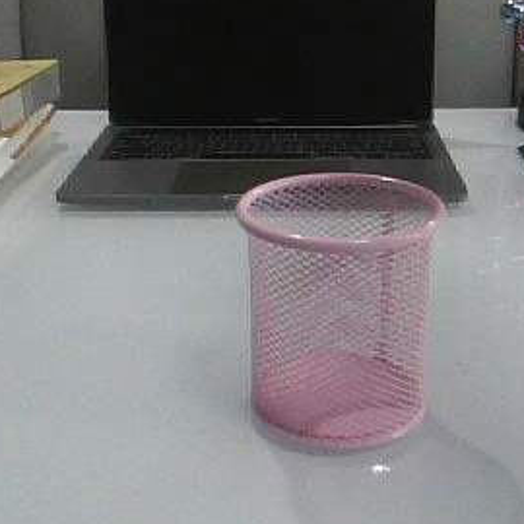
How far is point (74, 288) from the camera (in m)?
0.572
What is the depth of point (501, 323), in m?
0.522
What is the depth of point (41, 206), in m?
0.700
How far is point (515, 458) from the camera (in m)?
0.408
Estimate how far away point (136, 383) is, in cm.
47.0
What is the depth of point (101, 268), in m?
0.599
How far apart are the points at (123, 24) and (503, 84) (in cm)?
48.3
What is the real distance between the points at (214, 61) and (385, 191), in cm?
48.0
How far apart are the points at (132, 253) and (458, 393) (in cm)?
25.8
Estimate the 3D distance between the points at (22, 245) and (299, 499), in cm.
32.7
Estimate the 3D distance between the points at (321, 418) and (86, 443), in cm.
10.4
